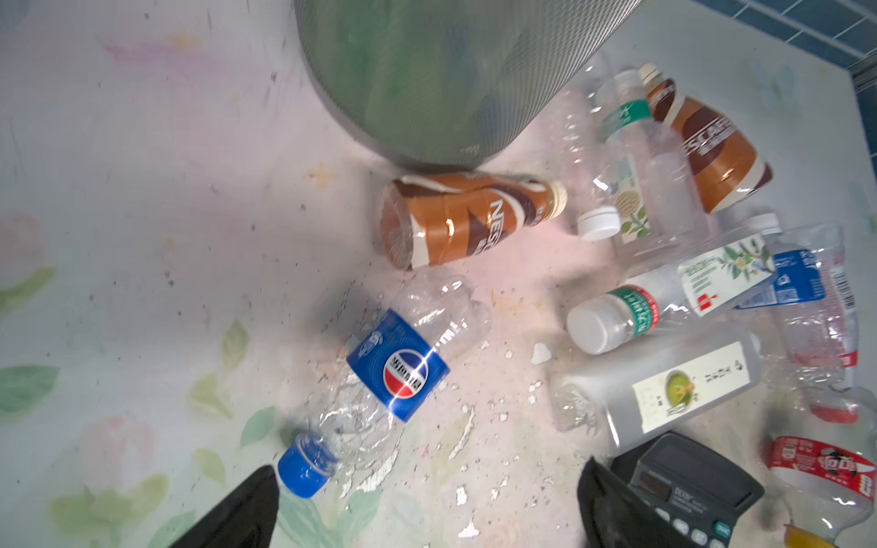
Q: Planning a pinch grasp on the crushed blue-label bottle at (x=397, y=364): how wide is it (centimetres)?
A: About 5.0 centimetres.
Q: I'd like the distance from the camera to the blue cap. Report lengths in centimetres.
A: About 18.0 centimetres.
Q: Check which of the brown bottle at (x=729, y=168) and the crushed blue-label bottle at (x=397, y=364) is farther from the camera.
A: The brown bottle.
